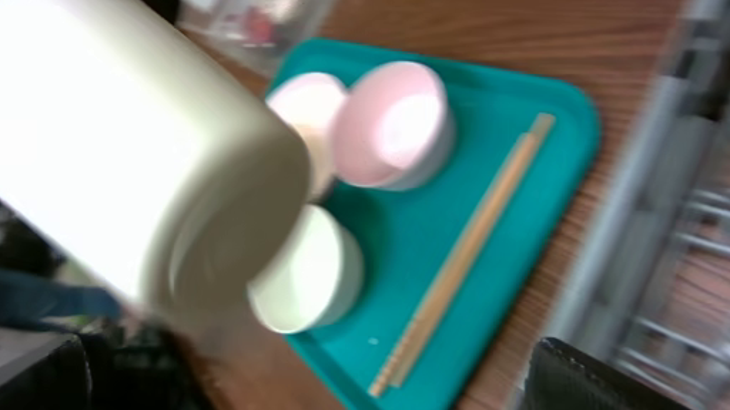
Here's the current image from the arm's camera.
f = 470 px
Q: how much further forward from the gripper tips to the teal tray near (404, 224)
Round it.
A: 29 cm.
Q: how much further forward from the gripper tips to the grey dish rack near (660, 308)
Round it.
A: 13 cm.
Q: is the teal tray left of the jaws
True or false?
A: False.
Q: The grey dish rack is on the left or the right of the end effector?
A: Right.
